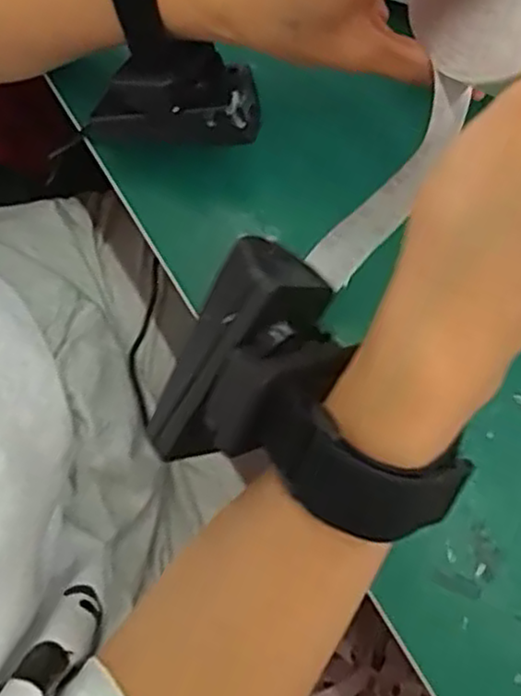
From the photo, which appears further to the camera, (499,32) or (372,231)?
(372,231)

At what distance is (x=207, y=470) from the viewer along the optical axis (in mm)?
491

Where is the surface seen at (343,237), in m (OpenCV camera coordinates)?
(0.033, -0.044, 0.270)

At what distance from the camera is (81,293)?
0.446 m

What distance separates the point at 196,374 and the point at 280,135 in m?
0.175

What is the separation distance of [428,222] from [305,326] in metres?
0.057

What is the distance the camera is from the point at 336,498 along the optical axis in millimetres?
197

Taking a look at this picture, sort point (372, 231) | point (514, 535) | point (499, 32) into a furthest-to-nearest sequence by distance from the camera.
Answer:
point (514, 535) → point (372, 231) → point (499, 32)

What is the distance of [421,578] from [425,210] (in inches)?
6.90

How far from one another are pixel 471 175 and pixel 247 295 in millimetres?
73

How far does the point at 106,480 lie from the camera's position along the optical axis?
0.421 m

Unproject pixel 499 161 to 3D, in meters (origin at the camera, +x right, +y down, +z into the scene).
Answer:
(0.057, -0.045, 0.160)

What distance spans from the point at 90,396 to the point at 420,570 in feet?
0.681

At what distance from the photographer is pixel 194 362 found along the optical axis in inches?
8.61

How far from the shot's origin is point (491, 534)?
29.6 centimetres

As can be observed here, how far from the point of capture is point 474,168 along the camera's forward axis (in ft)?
0.536

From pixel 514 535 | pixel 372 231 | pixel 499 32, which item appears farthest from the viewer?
pixel 514 535

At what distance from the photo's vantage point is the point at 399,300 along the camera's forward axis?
7.12 inches

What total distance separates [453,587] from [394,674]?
0.448 metres

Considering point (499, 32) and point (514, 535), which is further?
point (514, 535)

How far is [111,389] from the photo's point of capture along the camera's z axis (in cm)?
42.5

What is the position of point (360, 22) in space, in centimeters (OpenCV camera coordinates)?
(3.4, -11.3, 22.7)
